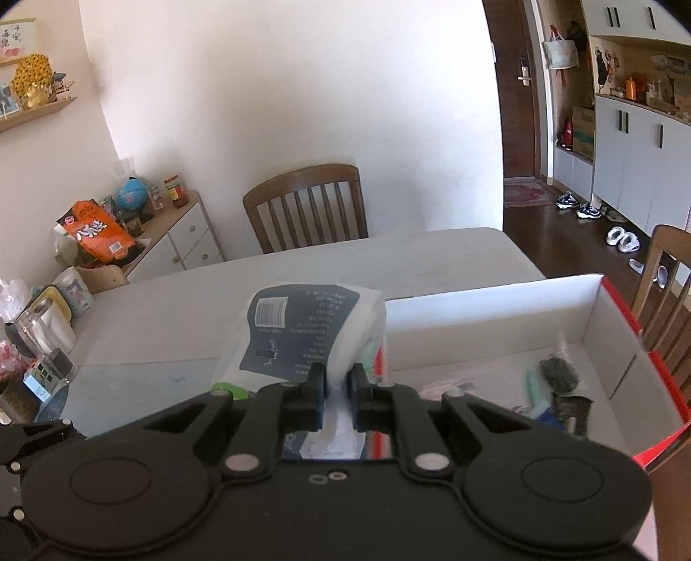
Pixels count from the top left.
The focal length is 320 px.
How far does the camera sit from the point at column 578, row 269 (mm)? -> 1501 mm
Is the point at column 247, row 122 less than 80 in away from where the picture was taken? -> Yes
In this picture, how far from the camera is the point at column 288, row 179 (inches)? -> 44.6 in
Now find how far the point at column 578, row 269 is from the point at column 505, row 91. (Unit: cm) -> 172.1 cm
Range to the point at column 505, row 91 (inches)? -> 82.5 in
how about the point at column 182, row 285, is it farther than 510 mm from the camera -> Yes
